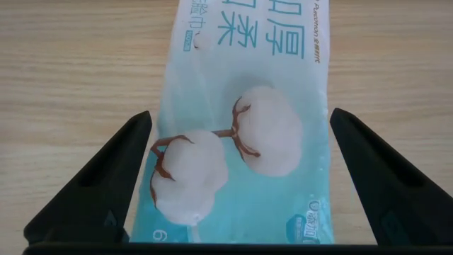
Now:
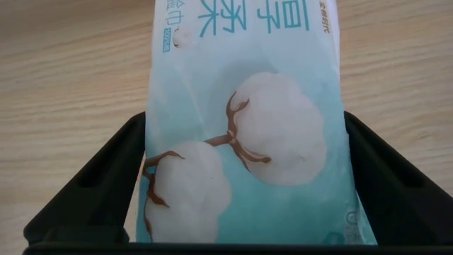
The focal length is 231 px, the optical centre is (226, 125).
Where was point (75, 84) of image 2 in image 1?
[70, 40]
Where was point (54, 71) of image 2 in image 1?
[49, 23]
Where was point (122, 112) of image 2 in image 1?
[114, 75]
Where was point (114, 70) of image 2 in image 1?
[111, 34]
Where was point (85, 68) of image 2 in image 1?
[83, 27]
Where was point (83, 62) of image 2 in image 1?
[80, 21]
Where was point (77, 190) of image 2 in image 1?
on the gripper
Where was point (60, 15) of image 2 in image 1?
out of view
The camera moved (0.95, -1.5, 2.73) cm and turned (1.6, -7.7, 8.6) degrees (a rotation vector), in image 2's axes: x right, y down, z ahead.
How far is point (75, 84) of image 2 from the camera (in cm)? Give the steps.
In image 1: (70, 40)
Lens distortion: small
Without the rotation = (70, 40) rotated by (-1.6, 7.7, -8.6) degrees = (103, 73)
Disparity in x = 103 - 75 = 28 px
Pixels from centre = 103 - 226 = -123 px
Depth = (focal length × move right - pixels from centre × move ahead) / disparity = (231 × 0.95 - (-123) × 2.73) / 28 = (219.45 - (-335.79)) / 28 = 555.24 / 28 = 19.8 cm
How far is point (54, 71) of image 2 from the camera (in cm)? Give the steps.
In image 1: (49, 23)
Lens distortion: small
Without the rotation = (49, 23) rotated by (-1.6, 7.7, -8.6) degrees = (84, 62)
Disparity in x = 84 - 54 = 30 px
Pixels from centre = 84 - 226 = -142 px
Depth = (focal length × move right - pixels from centre × move ahead) / disparity = (231 × 0.95 - (-142) × 2.73) / 30 = (219.45 - (-387.66)) / 30 = 607.11 / 30 = 20.2 cm
